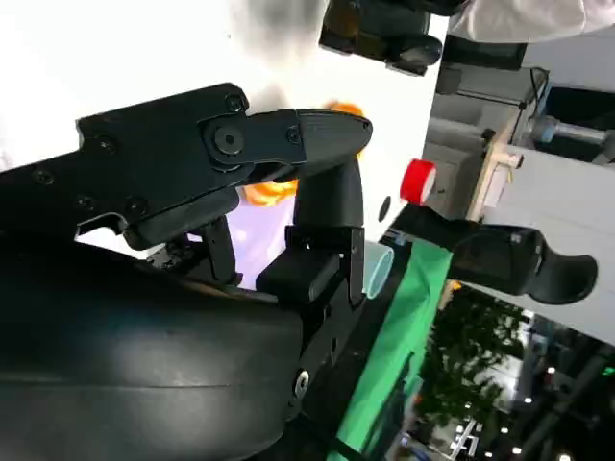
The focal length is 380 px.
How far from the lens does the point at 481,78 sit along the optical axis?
89.42 inches

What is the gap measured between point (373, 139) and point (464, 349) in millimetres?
4758

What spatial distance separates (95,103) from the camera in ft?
0.681

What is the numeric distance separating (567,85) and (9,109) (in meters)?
3.240

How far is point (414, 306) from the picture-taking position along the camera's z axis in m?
1.117

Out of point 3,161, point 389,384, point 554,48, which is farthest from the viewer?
point 554,48

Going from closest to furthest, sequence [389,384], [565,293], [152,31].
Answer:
[152,31] → [389,384] → [565,293]

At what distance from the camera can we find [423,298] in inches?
45.39

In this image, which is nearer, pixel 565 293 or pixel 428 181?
pixel 428 181

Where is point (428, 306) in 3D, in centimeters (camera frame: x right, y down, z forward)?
(38.1, 23.5, 119.6)

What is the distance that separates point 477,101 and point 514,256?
1.241 metres

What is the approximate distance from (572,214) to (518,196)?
0.951 ft

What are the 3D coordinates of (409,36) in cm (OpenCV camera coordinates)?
(7.6, -14.6, 27.8)

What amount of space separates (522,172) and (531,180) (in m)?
0.068

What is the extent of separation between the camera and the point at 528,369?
4.806 metres

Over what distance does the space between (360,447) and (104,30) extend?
40.65 inches

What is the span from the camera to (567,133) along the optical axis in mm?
2267

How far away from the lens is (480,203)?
6.748 feet

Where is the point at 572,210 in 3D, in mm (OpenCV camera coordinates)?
(1470, -125, 2077)

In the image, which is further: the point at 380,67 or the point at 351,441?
the point at 351,441

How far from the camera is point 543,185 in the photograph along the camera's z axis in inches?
82.71

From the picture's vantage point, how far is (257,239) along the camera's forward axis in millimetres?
394

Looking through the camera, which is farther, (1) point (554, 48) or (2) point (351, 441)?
(1) point (554, 48)
